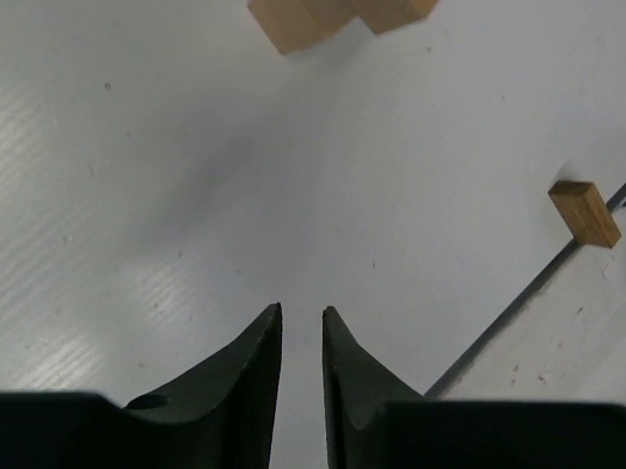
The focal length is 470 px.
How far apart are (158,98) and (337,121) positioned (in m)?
0.098

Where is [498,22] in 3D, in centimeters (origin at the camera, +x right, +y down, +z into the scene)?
(12.1, -13.8, 30.6)

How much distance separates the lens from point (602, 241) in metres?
0.352

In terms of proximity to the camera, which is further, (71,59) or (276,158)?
(276,158)

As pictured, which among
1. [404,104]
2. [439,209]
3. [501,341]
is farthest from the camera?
[501,341]

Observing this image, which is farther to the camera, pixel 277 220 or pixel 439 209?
pixel 439 209

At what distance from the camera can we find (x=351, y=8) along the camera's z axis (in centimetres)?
17.3

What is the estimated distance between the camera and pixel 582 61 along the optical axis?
343 mm

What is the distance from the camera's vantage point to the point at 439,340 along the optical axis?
1.094 ft

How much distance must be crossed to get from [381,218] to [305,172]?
0.060 m

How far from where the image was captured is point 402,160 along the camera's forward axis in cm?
29.4

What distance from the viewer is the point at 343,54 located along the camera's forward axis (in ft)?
0.875

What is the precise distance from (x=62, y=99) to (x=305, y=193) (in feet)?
0.423

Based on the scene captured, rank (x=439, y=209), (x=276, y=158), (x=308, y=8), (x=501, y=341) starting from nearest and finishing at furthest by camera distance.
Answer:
(x=308, y=8), (x=276, y=158), (x=439, y=209), (x=501, y=341)

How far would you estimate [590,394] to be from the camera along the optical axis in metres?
0.436

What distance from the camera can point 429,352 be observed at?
33.1 centimetres

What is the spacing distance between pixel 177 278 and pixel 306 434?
13.7cm

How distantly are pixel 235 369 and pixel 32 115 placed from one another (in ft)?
0.597

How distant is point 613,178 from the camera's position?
38.1 centimetres

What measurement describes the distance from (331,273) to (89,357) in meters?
0.142

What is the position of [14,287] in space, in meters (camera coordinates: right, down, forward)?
(-0.141, 0.025, 0.219)

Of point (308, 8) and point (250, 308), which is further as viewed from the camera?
point (250, 308)

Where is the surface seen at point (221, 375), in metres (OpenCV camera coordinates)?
(-0.017, 0.027, 0.088)
